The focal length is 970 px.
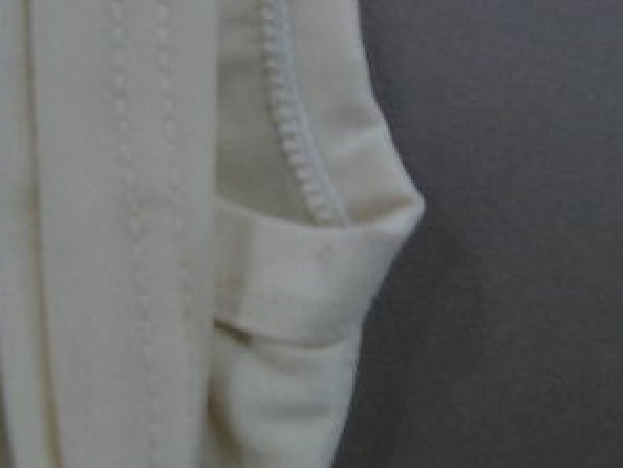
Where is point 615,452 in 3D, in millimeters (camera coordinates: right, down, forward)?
(49, 35, 154)

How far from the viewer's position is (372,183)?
0.491 ft

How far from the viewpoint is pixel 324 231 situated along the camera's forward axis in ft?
0.48

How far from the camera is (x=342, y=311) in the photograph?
5.82 inches

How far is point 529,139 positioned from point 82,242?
0.236 feet

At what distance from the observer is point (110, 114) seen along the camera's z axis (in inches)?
5.83

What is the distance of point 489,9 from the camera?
15.7 centimetres

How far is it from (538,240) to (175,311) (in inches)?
2.30

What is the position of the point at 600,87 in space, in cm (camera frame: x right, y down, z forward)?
(4.8, -2.4, 15.7)

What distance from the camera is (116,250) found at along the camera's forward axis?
0.15 m

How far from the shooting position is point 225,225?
0.15 meters

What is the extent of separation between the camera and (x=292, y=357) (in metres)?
0.15

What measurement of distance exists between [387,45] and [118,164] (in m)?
0.05

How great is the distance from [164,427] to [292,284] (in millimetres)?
28

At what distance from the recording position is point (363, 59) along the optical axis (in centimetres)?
15.3

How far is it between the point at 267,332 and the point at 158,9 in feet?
0.17

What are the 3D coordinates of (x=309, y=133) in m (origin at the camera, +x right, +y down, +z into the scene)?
(0.000, -0.016, 0.151)
